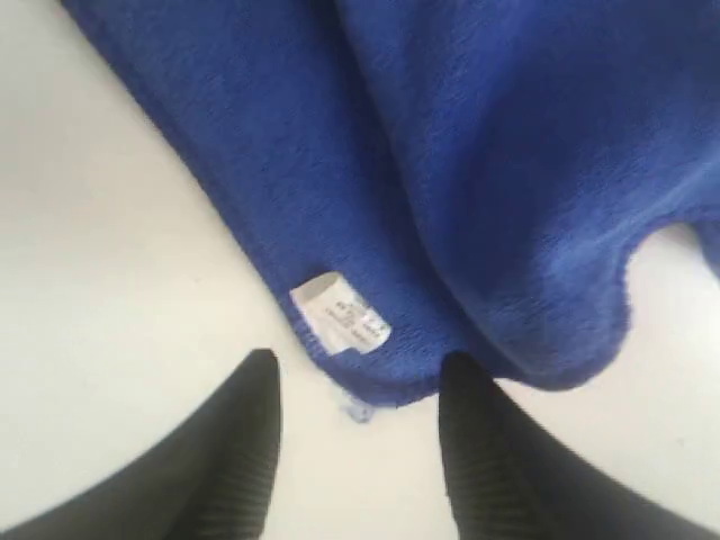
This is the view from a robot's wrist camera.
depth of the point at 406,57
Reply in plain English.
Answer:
5.1 in.
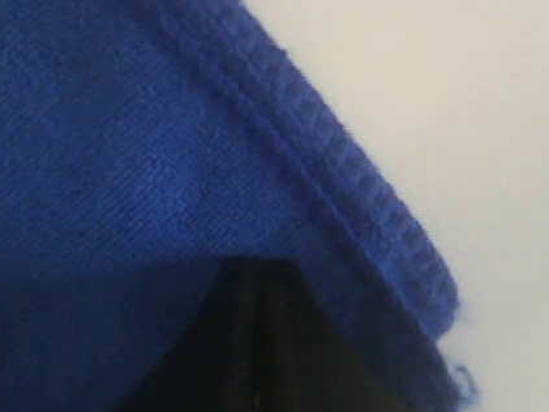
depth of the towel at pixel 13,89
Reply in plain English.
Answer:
4.0 in.
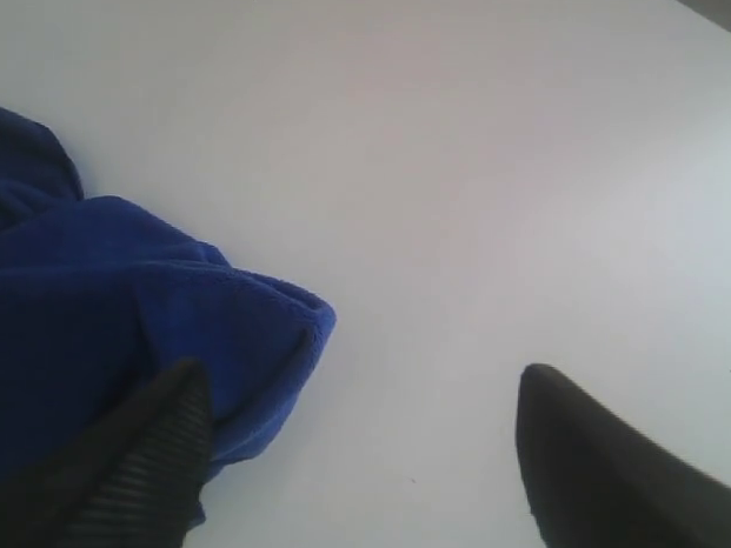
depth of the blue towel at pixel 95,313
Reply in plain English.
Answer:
11.5 in.
